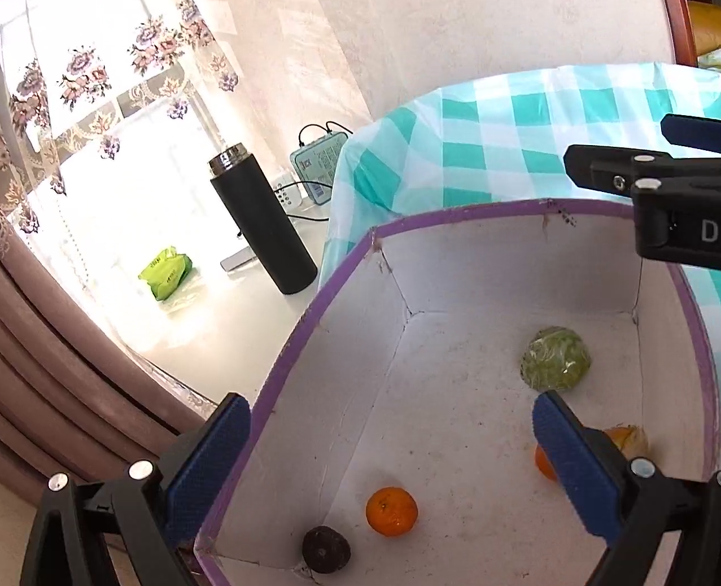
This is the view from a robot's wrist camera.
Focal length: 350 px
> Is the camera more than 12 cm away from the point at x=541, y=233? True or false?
true
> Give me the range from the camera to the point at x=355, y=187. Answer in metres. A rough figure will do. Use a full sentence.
The distance from the camera to the point at x=355, y=187 is 0.34 m.
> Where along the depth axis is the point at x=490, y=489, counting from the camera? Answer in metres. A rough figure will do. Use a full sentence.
The point at x=490, y=489 has a depth from the camera of 0.21 m.
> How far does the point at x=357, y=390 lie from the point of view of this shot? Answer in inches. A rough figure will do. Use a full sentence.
The point at x=357, y=390 appears at a camera distance of 12 in.
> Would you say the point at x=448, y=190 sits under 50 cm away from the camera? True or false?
true
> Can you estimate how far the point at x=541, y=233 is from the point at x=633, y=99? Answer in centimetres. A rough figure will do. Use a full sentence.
The actual distance between the point at x=633, y=99 and the point at x=541, y=233 is close to 36 cm.
